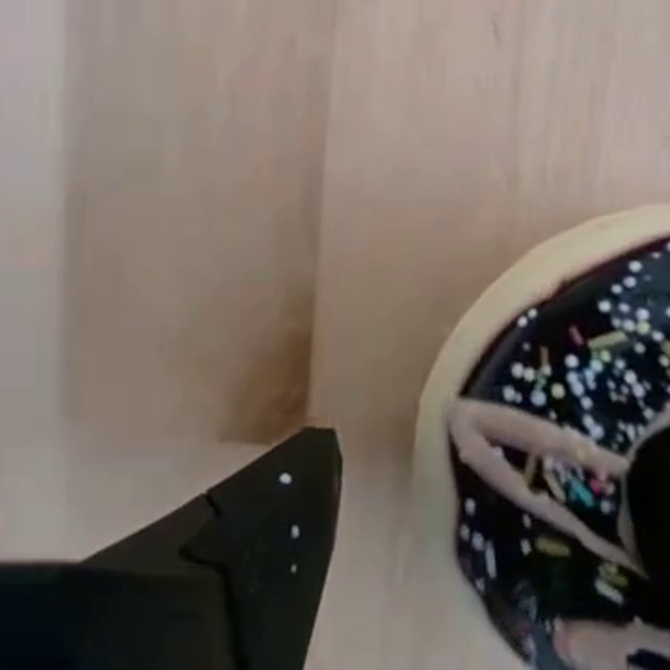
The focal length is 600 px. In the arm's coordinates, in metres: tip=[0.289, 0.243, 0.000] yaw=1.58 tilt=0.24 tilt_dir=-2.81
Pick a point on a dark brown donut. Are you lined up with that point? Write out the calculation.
Dark brown donut: at (585, 382)
Spot straight below the gripper: (481, 439)
Offset right in the image ≈ 0.013 m
Offset up in the image ≈ 0.016 m
Image right, in the arm's axes = (cos(yaw), sin(yaw)) = (cos(1.58), sin(1.58)) = (-0.009, 1.000)
Image up, in the arm's axes = (-sin(yaw), cos(yaw)) = (-1.000, -0.009)
Move = offset right · image right + offset up · image up = 0.013 · (-0.009, 1.000) + 0.016 · (-1.000, -0.009) = (-0.016, 0.013) m
Target = tip + move = (0.289, 0.243) + (-0.016, 0.013) = (0.273, 0.256) m
Distance to move = √((-0.016)² + 0.013²) = 0.021 m
Lined up (within 0.02 m)? 0.021 ≥ 0.02, so no
